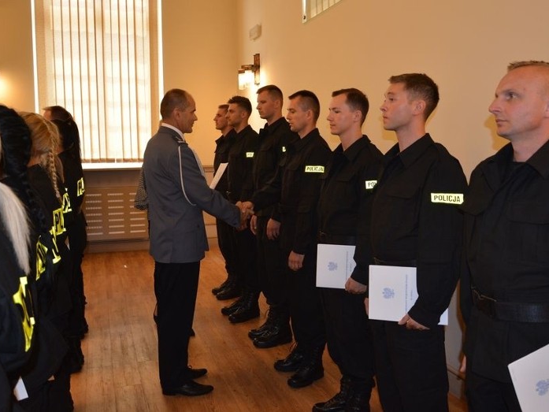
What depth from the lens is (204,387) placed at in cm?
317

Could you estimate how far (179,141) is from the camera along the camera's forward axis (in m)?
3.07

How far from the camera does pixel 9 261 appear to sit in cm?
119

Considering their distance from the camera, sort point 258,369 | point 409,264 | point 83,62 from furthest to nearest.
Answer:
point 83,62, point 258,369, point 409,264

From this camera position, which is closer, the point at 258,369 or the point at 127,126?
the point at 258,369

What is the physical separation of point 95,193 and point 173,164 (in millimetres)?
4414

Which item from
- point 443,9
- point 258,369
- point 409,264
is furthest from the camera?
point 258,369

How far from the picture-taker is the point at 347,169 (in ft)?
9.42

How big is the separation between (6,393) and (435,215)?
1.70m

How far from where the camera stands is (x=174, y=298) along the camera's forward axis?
3.06 metres

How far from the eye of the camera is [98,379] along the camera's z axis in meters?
3.39

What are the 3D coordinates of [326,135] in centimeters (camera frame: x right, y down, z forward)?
(47, -64, 463)

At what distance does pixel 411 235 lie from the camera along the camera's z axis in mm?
2254

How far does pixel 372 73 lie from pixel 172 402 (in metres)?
2.61

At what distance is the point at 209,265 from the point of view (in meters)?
6.41

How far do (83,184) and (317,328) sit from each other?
2054 millimetres

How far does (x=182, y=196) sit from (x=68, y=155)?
46.0 inches

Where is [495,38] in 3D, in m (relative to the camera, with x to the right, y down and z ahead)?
(1.11, -0.84, 2.58)

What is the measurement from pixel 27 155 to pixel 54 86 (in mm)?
5587

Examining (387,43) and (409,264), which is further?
(387,43)

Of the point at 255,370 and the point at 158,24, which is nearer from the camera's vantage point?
the point at 255,370

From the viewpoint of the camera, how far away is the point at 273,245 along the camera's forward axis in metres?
3.82

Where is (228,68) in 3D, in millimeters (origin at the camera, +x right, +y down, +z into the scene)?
(-664, -2005, 7509)
